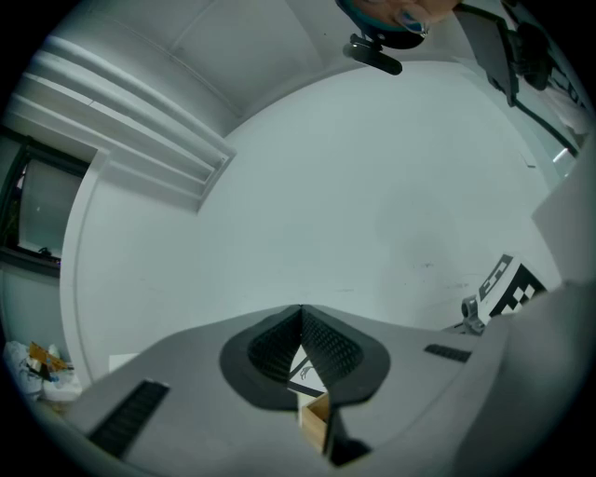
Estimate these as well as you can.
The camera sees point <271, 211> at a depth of 67.5 centimetres.
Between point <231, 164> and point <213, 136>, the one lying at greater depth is point <231, 164>.
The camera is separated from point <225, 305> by 70.4 centimetres.
